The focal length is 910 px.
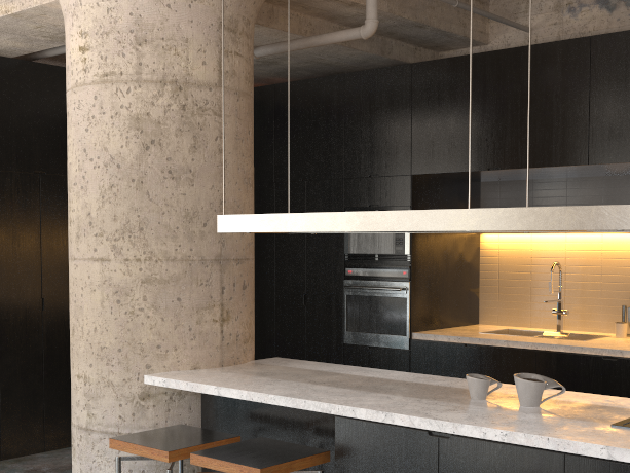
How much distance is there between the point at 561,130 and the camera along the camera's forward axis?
20.3 ft

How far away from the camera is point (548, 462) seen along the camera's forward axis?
323 cm

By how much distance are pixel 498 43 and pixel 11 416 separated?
16.2ft

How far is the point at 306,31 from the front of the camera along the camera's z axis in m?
6.83

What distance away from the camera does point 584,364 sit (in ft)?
19.9

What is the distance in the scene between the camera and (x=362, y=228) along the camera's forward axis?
410 centimetres

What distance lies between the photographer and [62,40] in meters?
6.39

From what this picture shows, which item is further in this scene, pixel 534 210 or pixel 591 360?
pixel 591 360

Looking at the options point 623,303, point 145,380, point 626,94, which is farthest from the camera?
point 623,303

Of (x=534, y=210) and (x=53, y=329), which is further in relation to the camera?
(x=53, y=329)

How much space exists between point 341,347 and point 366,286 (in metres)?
0.58

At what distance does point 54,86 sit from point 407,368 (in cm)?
351

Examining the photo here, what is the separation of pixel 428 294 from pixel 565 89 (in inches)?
76.6

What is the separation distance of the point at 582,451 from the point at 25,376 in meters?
5.01

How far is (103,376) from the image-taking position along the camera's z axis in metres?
5.00

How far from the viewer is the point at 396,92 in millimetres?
7140

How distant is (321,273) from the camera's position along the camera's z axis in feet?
25.1

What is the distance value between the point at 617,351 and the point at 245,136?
281 cm

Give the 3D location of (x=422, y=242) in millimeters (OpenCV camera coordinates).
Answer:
(850, 46, 7157)

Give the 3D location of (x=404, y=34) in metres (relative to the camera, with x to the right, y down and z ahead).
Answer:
(0.72, -1.62, 7.43)

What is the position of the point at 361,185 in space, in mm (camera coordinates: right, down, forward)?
(374, -406, 7366)

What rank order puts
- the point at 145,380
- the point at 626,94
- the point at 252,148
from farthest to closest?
1. the point at 626,94
2. the point at 252,148
3. the point at 145,380
